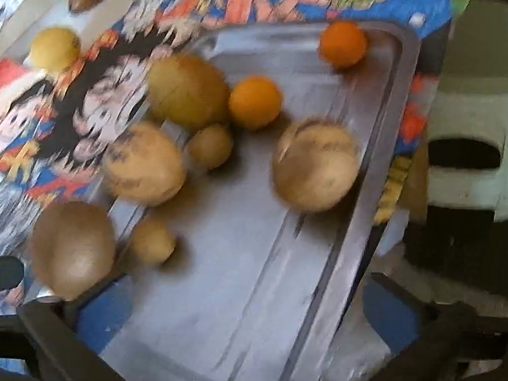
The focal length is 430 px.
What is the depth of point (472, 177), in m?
0.72
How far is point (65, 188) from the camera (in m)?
0.33
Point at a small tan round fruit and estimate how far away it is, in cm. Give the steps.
Pixel: (317, 157)
Opposite edges: (301, 211), (329, 122)
Size in pixels = sqrt((329 - 301)^2 + (211 - 122)^2) = 93 px
Real size ≈ 4.7 cm
Depth = focal length * real size / size in pixels = 430 * 4.7 / 93 = 21.7 cm
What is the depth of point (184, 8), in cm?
42.2
